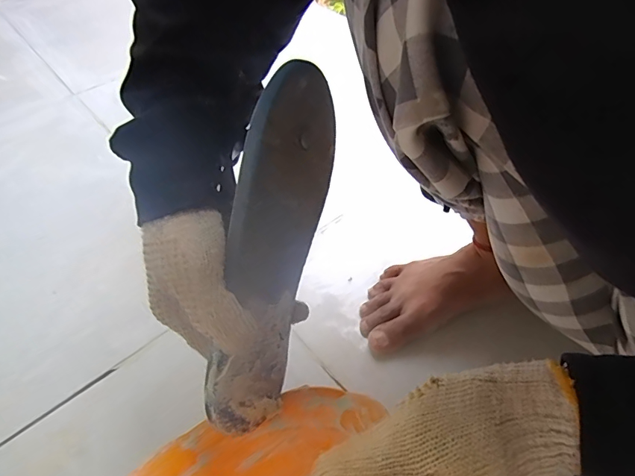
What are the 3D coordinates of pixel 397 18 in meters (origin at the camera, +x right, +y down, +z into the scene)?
(0.042, -0.114, 0.214)

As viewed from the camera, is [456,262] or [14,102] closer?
[456,262]

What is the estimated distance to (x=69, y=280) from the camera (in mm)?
539

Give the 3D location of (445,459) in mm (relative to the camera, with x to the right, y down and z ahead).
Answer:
(55, 94, 174)

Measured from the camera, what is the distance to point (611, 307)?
30.1 cm

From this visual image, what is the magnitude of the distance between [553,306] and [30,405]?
50.1 cm

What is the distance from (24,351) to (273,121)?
424mm

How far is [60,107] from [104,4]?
508mm

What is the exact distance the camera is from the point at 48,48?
106.9cm

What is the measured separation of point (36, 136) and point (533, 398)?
882 millimetres

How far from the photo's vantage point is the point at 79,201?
642mm

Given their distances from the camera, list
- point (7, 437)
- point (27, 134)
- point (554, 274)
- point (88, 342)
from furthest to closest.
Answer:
point (27, 134), point (88, 342), point (7, 437), point (554, 274)

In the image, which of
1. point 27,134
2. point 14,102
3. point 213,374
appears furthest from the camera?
point 14,102

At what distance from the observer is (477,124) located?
0.224 m

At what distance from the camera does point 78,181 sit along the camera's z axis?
674 millimetres

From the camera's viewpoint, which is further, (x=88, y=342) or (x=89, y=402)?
(x=88, y=342)

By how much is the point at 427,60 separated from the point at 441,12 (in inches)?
0.92

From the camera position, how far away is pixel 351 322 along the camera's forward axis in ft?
1.527

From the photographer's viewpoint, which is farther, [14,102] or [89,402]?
[14,102]

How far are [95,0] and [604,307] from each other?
1369mm

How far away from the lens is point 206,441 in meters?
0.301

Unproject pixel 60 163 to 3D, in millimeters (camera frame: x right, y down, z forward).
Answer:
(-420, -122, 705)

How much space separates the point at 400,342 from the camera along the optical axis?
431 millimetres
